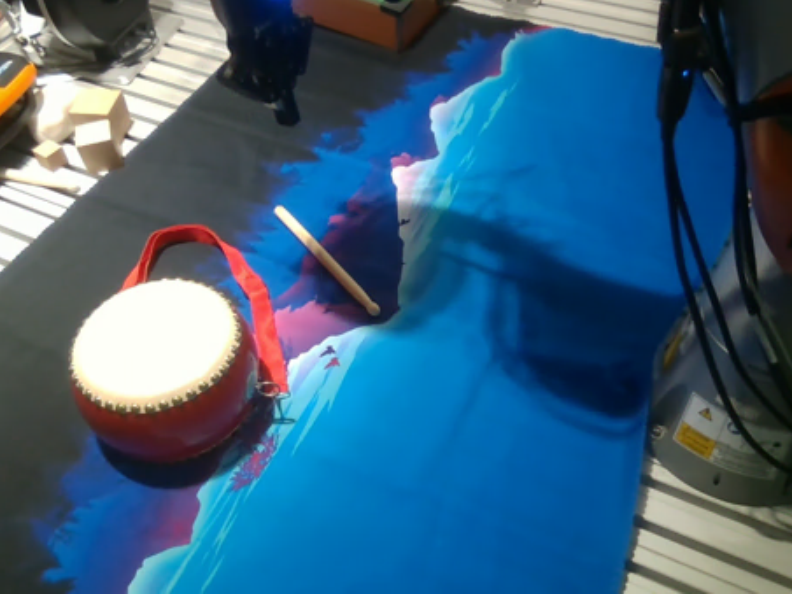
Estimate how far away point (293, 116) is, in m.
0.834
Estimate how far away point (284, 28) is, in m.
0.763
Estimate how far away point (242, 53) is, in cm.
74.0
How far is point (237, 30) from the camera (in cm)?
72.8
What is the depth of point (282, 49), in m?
0.778
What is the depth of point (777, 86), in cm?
48.1
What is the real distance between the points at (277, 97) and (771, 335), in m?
0.498
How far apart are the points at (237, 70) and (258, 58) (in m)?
0.025
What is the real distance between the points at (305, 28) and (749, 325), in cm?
49.4
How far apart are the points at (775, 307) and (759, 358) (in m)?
0.043
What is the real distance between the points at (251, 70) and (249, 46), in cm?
4.7
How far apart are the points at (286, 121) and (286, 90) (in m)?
0.032
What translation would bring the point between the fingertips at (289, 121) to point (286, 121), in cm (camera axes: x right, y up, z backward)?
-0.2, -0.3, 1.4
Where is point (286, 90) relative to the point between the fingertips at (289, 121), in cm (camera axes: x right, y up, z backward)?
0.0, 2.7, 2.6
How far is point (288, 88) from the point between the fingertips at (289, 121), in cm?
3.9
